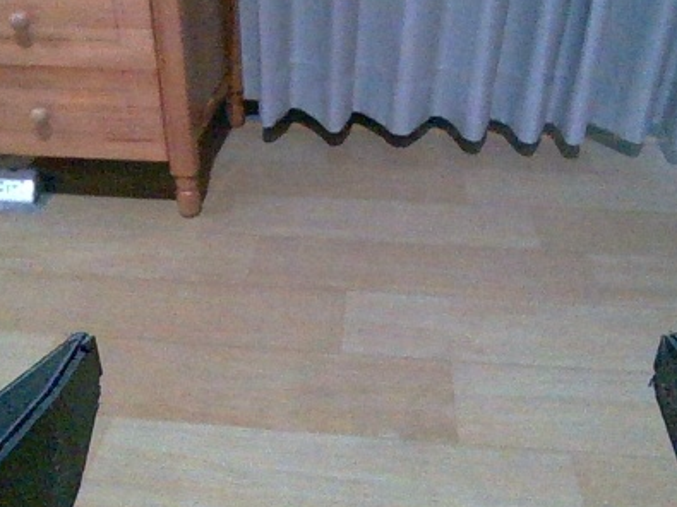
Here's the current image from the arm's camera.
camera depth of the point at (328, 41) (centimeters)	121
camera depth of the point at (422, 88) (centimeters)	124
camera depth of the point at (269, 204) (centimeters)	116
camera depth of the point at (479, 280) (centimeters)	100
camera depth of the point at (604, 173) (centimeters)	125
